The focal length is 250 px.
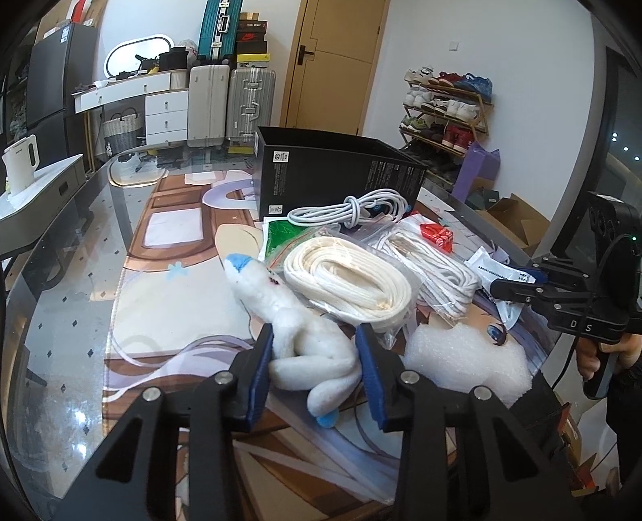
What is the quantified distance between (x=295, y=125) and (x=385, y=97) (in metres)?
0.97

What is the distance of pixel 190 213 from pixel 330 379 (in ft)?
0.69

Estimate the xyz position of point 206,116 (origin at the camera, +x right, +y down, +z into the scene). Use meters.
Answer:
(-0.839, -1.070, 1.470)

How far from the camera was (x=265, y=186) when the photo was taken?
209 millimetres

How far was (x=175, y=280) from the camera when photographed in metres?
0.15

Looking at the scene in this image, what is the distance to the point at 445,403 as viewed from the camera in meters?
0.07

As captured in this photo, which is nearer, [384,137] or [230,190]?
[230,190]

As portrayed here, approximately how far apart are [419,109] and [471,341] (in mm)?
1854

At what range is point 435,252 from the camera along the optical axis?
19.6 cm

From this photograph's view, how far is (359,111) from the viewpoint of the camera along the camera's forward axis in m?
2.35

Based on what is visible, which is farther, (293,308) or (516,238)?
(516,238)

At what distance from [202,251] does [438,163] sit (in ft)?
5.81

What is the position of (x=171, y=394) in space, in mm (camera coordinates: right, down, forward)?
(-51, 46, 65)

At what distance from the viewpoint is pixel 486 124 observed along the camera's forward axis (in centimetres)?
117.0

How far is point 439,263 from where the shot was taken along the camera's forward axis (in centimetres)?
18.5

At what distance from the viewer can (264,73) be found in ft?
4.59

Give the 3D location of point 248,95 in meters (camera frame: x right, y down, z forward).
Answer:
(-0.524, -1.213, 1.484)

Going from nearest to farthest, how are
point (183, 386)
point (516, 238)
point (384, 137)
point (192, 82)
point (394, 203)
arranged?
point (183, 386), point (394, 203), point (516, 238), point (192, 82), point (384, 137)

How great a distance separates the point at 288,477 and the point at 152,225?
22.9 centimetres

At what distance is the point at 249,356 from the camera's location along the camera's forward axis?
0.09 m

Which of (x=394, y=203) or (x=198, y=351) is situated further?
(x=394, y=203)

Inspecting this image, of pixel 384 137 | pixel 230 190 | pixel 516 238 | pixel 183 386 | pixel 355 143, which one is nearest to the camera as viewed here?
pixel 183 386

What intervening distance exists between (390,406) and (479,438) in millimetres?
31
